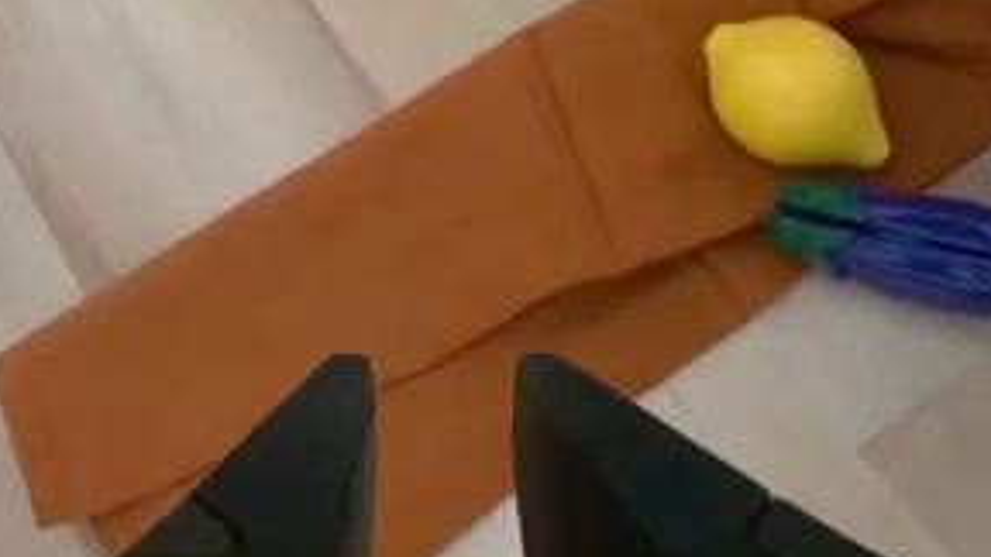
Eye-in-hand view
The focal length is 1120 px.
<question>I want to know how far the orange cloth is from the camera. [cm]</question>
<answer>37 cm</answer>
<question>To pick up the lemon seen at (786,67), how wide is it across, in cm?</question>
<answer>5 cm</answer>
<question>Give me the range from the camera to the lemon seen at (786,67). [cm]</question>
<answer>34 cm</answer>
